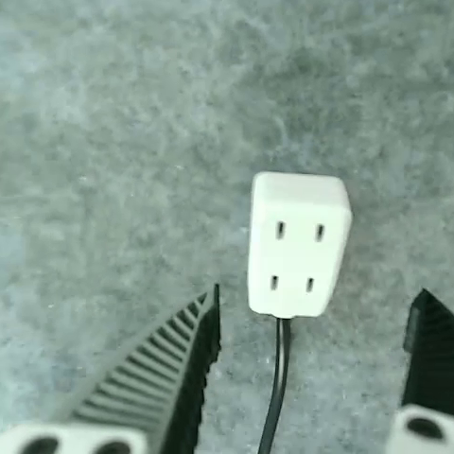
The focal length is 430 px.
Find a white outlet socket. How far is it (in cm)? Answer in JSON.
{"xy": [297, 245], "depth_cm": 13.4}
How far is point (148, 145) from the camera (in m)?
0.143
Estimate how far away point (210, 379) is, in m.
0.185
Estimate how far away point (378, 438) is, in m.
0.204
